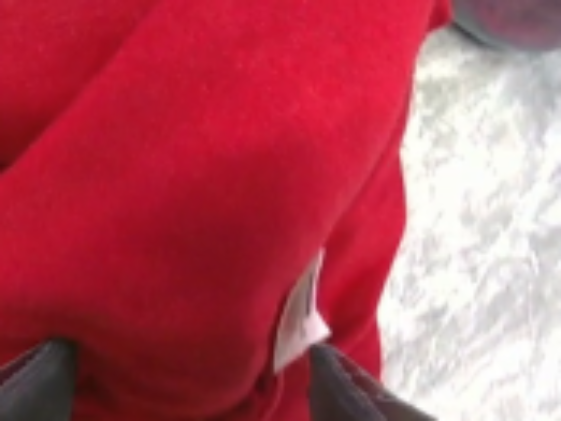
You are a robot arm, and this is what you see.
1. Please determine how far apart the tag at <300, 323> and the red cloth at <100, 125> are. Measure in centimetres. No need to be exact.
7 cm
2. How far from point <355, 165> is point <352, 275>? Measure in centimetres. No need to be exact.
8 cm
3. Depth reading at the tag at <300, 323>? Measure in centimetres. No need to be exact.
16 cm
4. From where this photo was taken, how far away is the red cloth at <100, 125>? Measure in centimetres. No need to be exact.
13 cm
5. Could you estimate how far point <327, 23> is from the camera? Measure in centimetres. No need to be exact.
14 cm
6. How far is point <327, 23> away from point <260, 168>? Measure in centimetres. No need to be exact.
3 cm
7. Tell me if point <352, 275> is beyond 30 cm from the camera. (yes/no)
no
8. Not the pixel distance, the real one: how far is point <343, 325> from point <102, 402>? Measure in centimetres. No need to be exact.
9 cm
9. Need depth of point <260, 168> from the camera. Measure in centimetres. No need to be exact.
14 cm
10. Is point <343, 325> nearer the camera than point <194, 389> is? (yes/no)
no
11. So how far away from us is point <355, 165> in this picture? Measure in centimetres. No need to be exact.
15 cm
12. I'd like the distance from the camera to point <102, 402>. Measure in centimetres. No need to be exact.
15 cm
